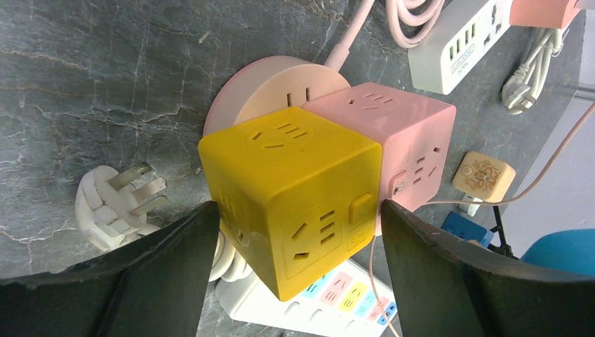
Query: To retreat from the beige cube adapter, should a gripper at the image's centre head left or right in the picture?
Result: left
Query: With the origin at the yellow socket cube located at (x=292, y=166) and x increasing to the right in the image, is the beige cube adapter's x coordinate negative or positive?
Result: positive
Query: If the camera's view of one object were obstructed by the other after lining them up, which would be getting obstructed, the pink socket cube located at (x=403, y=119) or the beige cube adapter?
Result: the beige cube adapter
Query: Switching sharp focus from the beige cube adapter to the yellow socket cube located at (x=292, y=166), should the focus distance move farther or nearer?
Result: nearer
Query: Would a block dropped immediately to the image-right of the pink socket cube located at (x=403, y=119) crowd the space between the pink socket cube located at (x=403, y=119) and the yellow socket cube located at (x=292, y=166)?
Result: no
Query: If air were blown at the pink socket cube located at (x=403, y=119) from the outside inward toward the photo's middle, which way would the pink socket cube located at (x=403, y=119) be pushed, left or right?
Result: left
